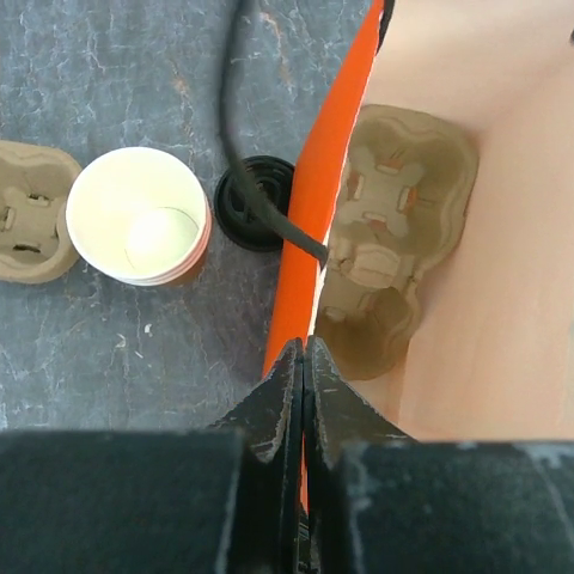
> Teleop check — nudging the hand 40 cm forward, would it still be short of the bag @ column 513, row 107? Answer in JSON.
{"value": false}
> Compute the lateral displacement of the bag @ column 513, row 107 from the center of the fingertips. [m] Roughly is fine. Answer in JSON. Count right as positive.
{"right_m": 0.12}
